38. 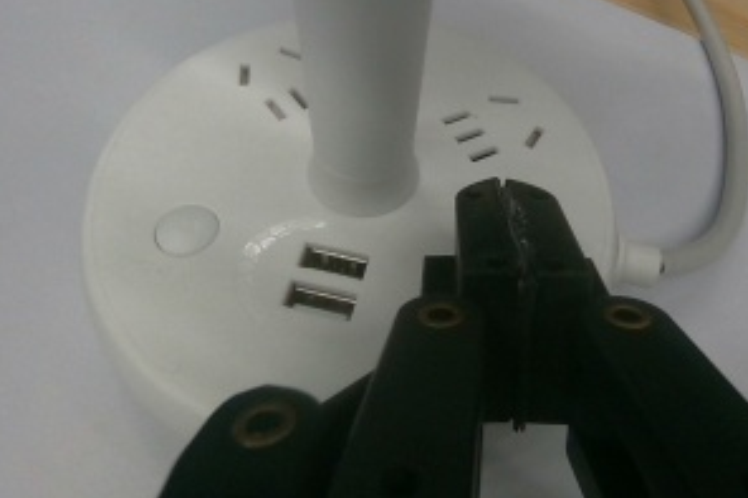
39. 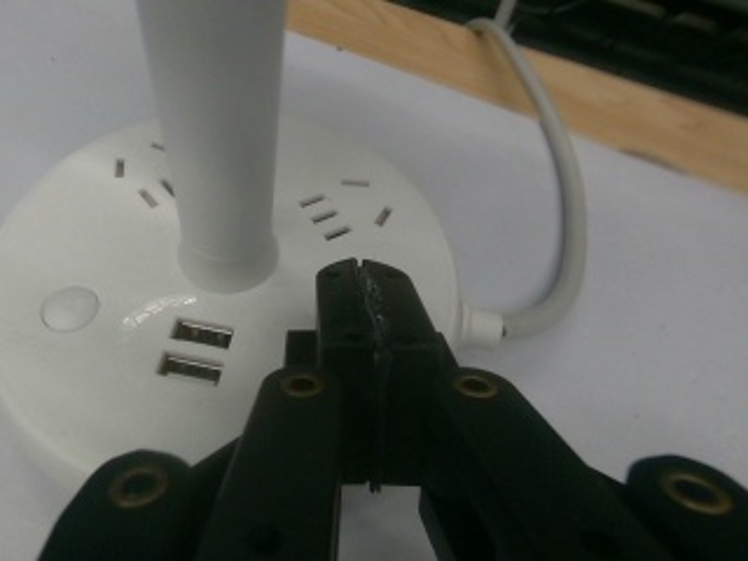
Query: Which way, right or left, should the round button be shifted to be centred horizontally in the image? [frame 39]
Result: right
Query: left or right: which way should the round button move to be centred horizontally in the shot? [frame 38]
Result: right
